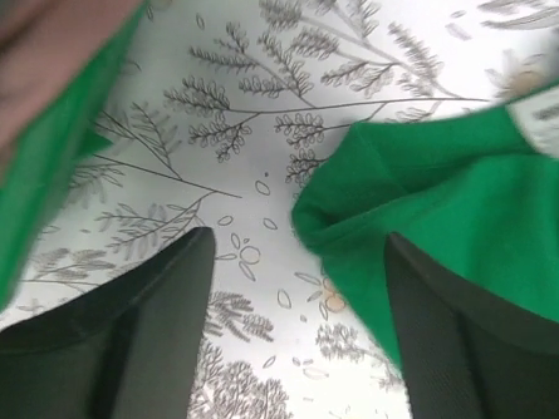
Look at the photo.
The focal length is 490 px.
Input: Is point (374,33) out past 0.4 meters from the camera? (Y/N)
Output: N
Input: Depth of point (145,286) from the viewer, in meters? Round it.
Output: about 0.10 meters
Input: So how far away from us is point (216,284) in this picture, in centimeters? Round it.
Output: about 21 centimeters
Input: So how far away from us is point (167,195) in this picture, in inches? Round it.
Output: about 8 inches
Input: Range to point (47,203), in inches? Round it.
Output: about 6 inches
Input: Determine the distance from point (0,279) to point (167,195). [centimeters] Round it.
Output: about 7 centimeters
